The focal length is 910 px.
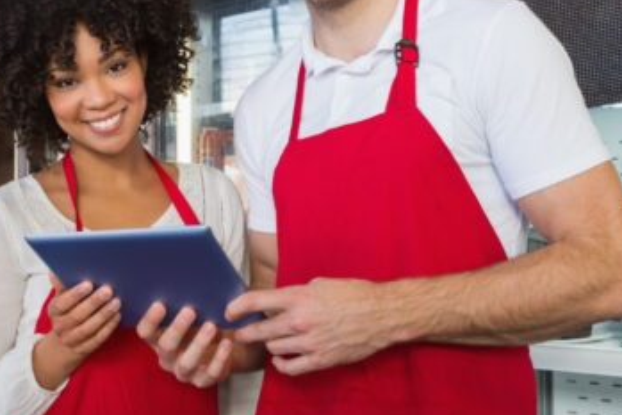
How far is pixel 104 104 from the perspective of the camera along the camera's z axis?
1509mm

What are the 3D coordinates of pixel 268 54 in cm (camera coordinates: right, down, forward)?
(-13, -44, 261)

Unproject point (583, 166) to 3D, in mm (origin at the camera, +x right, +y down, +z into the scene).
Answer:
(356, -55, 1228)

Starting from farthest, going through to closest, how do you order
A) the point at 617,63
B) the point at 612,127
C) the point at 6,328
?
the point at 612,127, the point at 617,63, the point at 6,328

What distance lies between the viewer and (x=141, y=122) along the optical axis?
168 centimetres

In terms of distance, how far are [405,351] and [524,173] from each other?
0.97 ft

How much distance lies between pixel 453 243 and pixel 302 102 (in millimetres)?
363

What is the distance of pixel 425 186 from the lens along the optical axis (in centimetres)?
130

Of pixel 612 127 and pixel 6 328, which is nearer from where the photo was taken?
pixel 6 328

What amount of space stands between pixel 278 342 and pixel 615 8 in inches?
47.1

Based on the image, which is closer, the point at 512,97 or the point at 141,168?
the point at 512,97

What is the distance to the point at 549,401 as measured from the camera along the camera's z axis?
262cm

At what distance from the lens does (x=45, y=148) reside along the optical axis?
5.95 ft

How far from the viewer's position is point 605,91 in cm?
200

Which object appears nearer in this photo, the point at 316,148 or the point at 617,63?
the point at 316,148

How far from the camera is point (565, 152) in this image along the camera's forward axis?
1.23 metres

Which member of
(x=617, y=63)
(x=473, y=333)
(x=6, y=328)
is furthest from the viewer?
(x=617, y=63)

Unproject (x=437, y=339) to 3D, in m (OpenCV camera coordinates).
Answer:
(0.17, 0.17, 1.23)

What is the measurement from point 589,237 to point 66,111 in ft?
2.82

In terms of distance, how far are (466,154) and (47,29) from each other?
2.48 feet

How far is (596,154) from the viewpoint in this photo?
124cm

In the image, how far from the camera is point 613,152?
2.55m

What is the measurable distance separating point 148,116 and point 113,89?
0.90 ft
